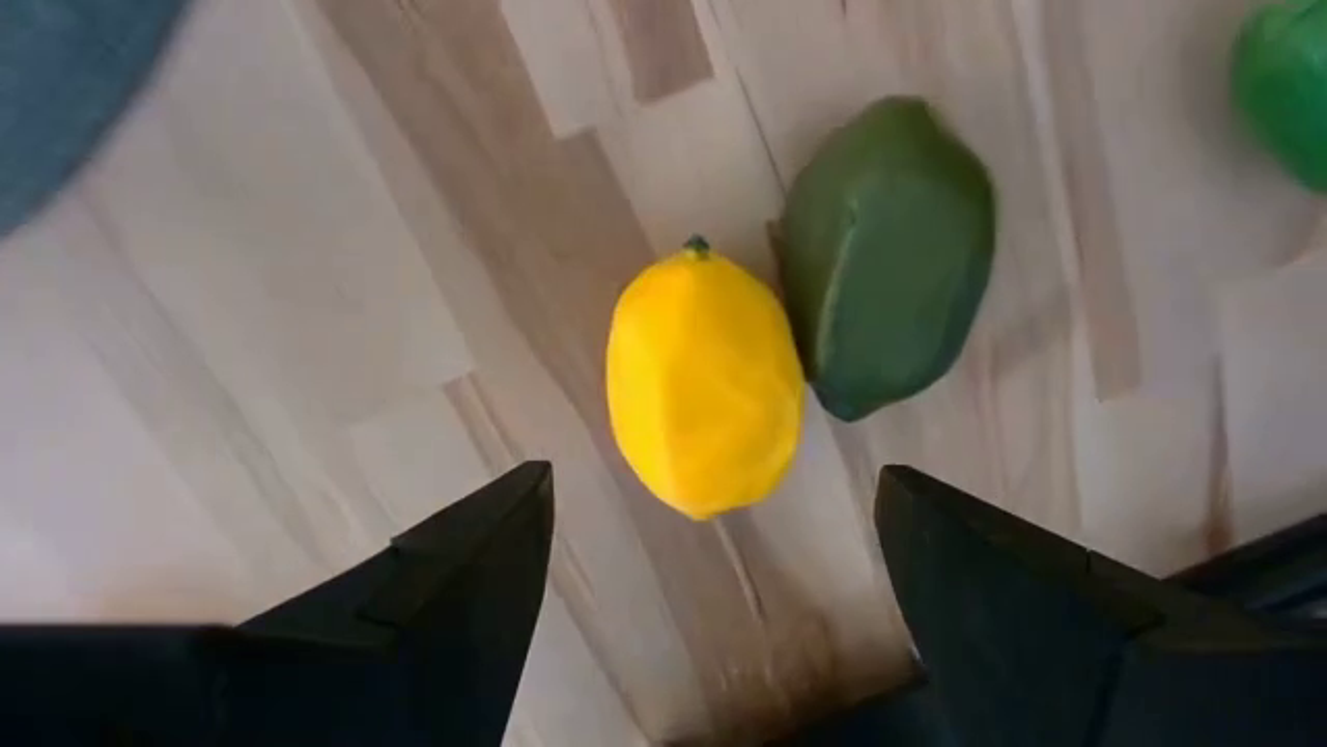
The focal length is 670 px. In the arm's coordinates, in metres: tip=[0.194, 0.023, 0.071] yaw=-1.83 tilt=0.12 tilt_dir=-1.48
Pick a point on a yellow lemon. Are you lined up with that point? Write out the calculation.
Yellow lemon: at (706, 384)
Spot straight below the gripper: (690, 404)
Error right in the picture ≈ 0.004 m
Error up in the picture ≈ 0.004 m
Picture right, in the arm's axes = (cos(yaw), sin(yaw)) = (cos(-1.83), sin(-1.83)) = (-0.256, -0.967)
Picture up, in the arm's axes = (-sin(yaw), cos(yaw)) = (0.967, -0.256)
Move = error right × picture right + error up × picture up = 0.004 × (-0.256, -0.967) + 0.004 × (0.967, -0.256) = (0.003, -0.005) m
New position = tip + move = (0.194, 0.023) + (0.003, -0.005) = (0.197, 0.018) m
Distance to move = √(0.003² + (-0.005)²) = 0.006 m
Lined up (within 0.02 m)? 0.006 < 0.02, so yes
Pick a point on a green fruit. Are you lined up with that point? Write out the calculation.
Green fruit: at (886, 254)
Spot straight below the gripper: (690, 404)
Error right in the picture ≈ 0.045 m
Error up in the picture ≈ 0.033 m
Picture right, in the arm's axes = (cos(yaw), sin(yaw)) = (cos(-1.83), sin(-1.83)) = (-0.256, -0.967)
Picture up, in the arm's axes = (-sin(yaw), cos(yaw)) = (0.967, -0.256)
Move = error right × picture right + error up × picture up = 0.045 × (-0.256, -0.967) + 0.033 × (0.967, -0.256) = (0.020, -0.052) m
New position = tip + move = (0.194, 0.023) + (0.020, -0.052) = (0.214, -0.029) m
Distance to move = √(0.020² + (-0.052)²) = 0.056 m
Lined up (within 0.02 m)? 0.056 ≥ 0.02, so no
